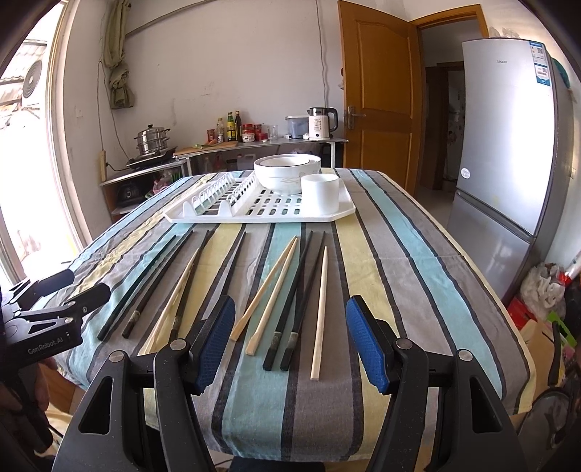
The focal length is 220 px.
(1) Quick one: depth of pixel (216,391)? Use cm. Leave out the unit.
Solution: 14.4
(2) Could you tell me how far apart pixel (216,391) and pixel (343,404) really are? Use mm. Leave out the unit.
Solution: 99
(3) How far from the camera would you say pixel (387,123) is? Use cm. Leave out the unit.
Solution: 147.7
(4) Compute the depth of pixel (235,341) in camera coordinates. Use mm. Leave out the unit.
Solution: 188
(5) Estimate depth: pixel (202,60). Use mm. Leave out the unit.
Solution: 1278
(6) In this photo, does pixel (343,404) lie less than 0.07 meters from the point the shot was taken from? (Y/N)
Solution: N
